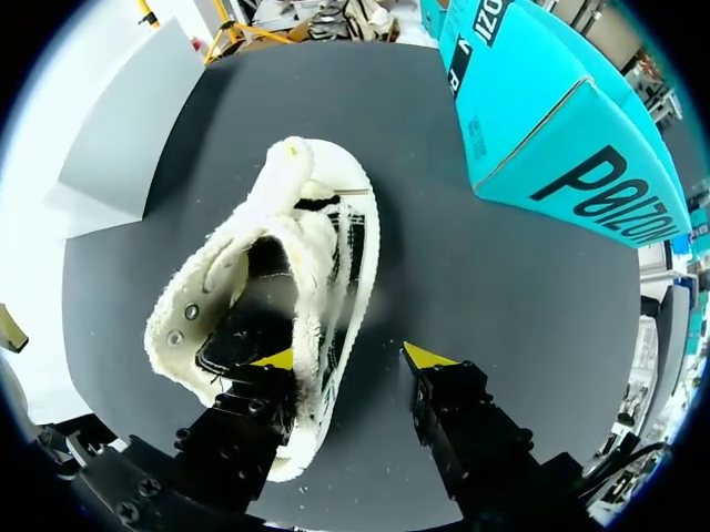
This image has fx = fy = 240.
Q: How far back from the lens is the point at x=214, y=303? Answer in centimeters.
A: The depth of the point at x=214, y=303 is 10.9 cm.
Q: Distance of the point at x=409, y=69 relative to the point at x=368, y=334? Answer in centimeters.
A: The distance of the point at x=368, y=334 from the point at x=409, y=69 is about 31.2 cm.
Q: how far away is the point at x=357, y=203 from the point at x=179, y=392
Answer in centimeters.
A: The point at x=179, y=392 and the point at x=357, y=203 sit about 25.7 cm from each other.
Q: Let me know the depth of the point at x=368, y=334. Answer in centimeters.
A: The camera is separated from the point at x=368, y=334 by 17.4 cm.
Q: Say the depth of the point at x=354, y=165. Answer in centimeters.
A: Seen from the camera, the point at x=354, y=165 lies at a depth of 14.1 cm.
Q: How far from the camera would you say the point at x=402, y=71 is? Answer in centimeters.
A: The picture puts the point at x=402, y=71 at a depth of 21.8 cm.
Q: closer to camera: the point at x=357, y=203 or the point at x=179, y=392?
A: Of the point at x=357, y=203 and the point at x=179, y=392, nearest the camera position is the point at x=357, y=203.
